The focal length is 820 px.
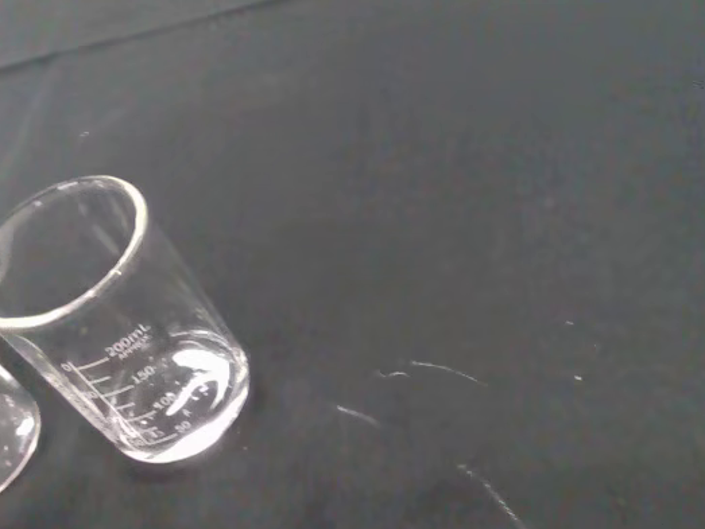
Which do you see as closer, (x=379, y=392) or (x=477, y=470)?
(x=477, y=470)

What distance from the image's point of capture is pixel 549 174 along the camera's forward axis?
14.29 inches

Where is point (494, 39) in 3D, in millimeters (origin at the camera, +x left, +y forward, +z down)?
(-74, 440, -119)

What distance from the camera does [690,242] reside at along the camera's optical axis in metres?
0.32

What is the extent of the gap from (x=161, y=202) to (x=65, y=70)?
0.18 metres

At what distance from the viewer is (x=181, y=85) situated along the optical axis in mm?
504

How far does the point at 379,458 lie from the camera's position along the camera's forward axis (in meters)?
0.29

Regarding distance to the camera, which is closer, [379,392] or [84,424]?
[379,392]

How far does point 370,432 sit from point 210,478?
0.06 meters

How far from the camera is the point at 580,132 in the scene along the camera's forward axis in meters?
0.37

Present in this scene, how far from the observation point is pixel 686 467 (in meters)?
0.26

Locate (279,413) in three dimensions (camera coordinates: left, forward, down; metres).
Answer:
(0.029, 0.321, 0.059)

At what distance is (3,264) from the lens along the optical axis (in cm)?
29.9

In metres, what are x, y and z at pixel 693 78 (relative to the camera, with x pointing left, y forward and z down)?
(-0.152, 0.376, -0.083)

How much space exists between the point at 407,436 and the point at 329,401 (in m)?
0.04

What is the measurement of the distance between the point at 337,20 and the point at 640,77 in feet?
0.62

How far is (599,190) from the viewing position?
1.144 ft

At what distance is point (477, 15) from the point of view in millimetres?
458

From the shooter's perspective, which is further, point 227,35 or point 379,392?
point 227,35

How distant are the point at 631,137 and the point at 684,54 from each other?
0.06 meters

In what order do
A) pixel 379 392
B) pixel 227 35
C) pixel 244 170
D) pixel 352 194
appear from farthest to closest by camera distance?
pixel 227 35 → pixel 244 170 → pixel 352 194 → pixel 379 392

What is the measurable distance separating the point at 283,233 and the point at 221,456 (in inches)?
4.60

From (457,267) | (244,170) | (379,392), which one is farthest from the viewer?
(244,170)
